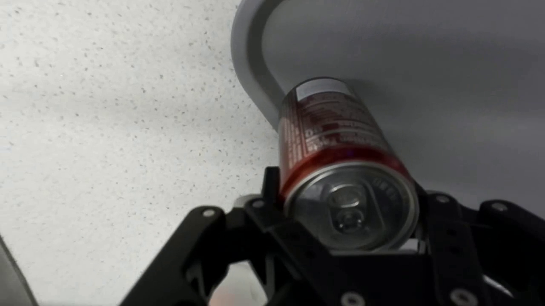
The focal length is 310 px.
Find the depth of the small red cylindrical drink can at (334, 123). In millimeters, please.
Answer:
144 mm.
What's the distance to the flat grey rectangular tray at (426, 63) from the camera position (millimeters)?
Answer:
229 mm.
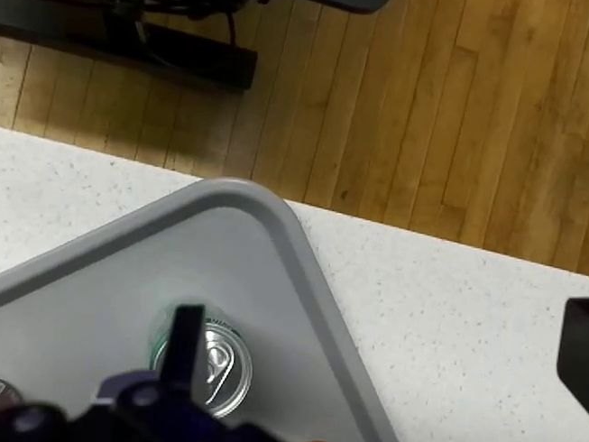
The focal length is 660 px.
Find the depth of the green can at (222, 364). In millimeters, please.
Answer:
355 mm.
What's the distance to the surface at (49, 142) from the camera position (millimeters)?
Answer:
435 mm.
